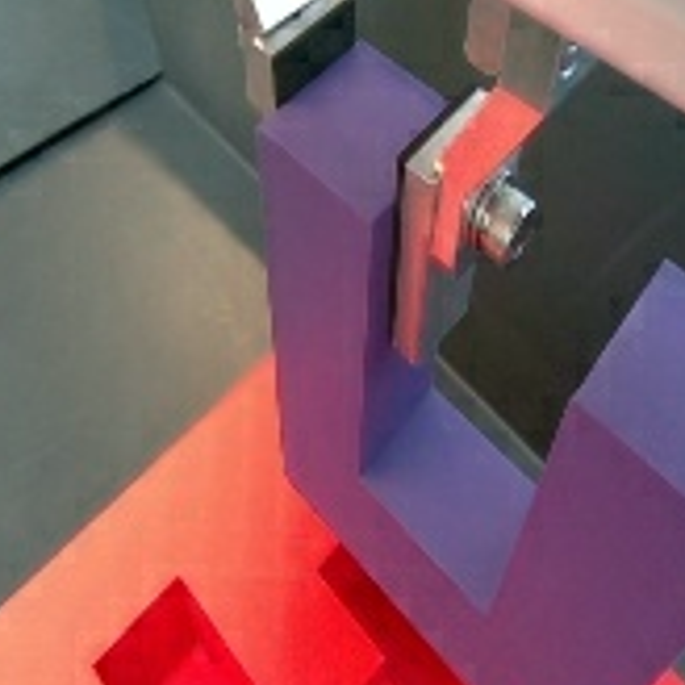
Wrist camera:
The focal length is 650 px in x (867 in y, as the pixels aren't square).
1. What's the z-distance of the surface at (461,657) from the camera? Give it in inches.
About 6.9 inches.
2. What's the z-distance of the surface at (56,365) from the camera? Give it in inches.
About 12.5 inches.
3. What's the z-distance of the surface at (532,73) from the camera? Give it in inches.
About 4.1 inches.
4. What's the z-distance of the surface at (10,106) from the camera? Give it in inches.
About 15.2 inches.
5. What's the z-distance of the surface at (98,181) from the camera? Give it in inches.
About 15.2 inches.
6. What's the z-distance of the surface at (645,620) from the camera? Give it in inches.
About 4.5 inches.
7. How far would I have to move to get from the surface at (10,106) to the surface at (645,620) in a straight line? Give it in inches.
About 15.6 inches.
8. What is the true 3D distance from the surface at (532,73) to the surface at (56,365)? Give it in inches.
About 10.9 inches.
